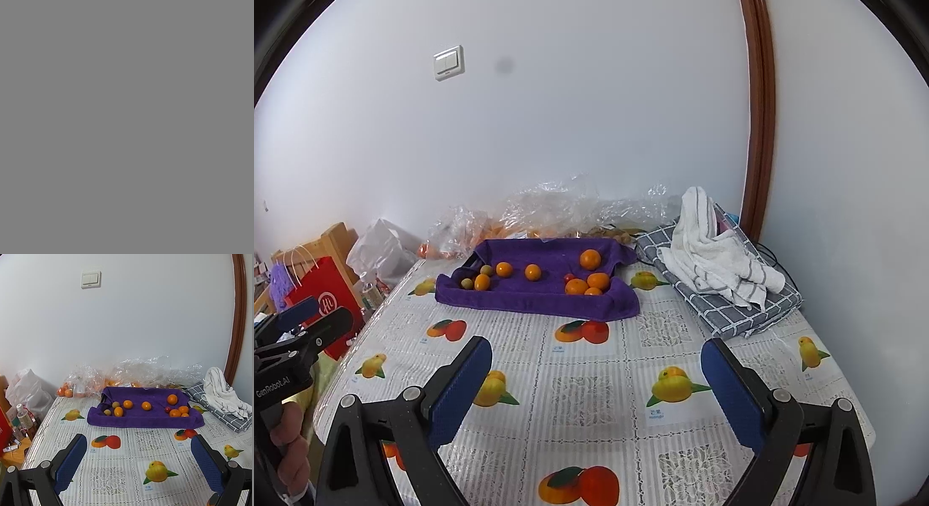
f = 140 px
> how far away is the purple towel-lined tray at pixel [141, 419] from the camera in this shot
Seen from the camera, the purple towel-lined tray at pixel [141, 419] lies at a depth of 402 mm.
> dist the tablecloth at pixel [141, 466] to the purple towel-lined tray at pixel [141, 419]?
The distance from the tablecloth at pixel [141, 466] to the purple towel-lined tray at pixel [141, 419] is 150 mm.
> Tell me: the small red fruit at pixel [167, 409] or the tablecloth at pixel [141, 466], which is nearer the camera?
Of the small red fruit at pixel [167, 409] and the tablecloth at pixel [141, 466], the lower depth value goes to the tablecloth.
> What's the difference between how far the spot at pixel [162, 297] is and how far the spot at pixel [192, 454] is from the camera?
The depth of the spot at pixel [162, 297] exceeds that of the spot at pixel [192, 454] by 244 mm.
> What's the camera depth reading for the spot at pixel [182, 444]?
The estimated depth of the spot at pixel [182, 444] from the camera is 339 mm.
> distance from camera to the spot at pixel [72, 348]?
The spot at pixel [72, 348] has a depth from the camera of 626 mm.
> Report the depth value at the spot at pixel [100, 290].
The scene depth at the spot at pixel [100, 290] is 519 mm.
> Tell which is farther away: the spot at pixel [141, 491] or the spot at pixel [49, 466].
Of the spot at pixel [141, 491] and the spot at pixel [49, 466], the more remote from the camera is the spot at pixel [141, 491].
